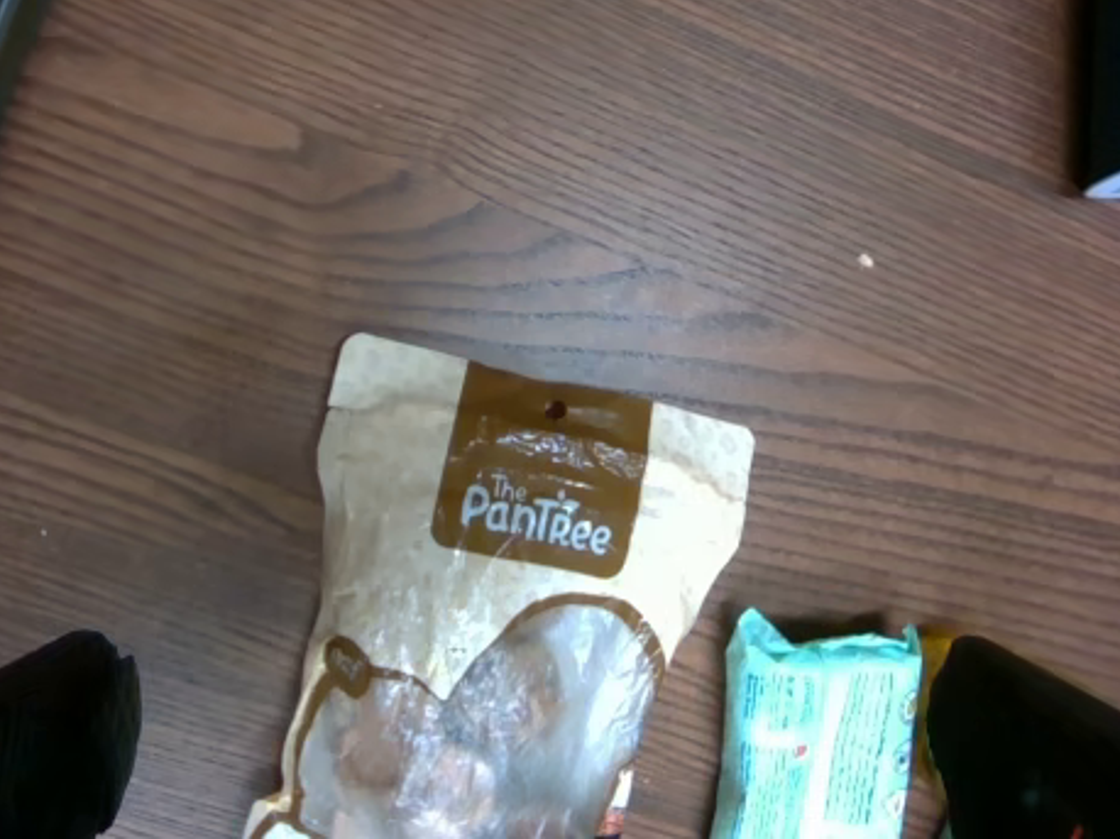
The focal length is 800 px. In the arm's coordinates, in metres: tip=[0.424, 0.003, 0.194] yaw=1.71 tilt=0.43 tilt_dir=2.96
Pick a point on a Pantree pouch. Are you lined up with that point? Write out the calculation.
Pantree pouch: at (536, 500)
Spot straight below the gripper: (431, 475)
Gap right in the image ≈ 0.035 m
Gap up in the image ≈ -0.008 m
Image right, in the arm's axes = (cos(yaw), sin(yaw)) = (cos(1.71), sin(1.71)) = (-0.139, 0.990)
Image up, in the arm's axes = (-sin(yaw), cos(yaw)) = (-0.990, -0.139)
Move = gap right × image right + gap up × image up = 0.035 × (-0.139, 0.990) + (-0.008) × (-0.990, -0.139) = (0.003, 0.036) m
New position = tip + move = (0.424, 0.003) + (0.003, 0.036) = (0.427, 0.039) m
Distance to move = √(0.003² + 0.036²) = 0.036 m
Lined up (within 0.02 m)? 0.036 ≥ 0.02, so no
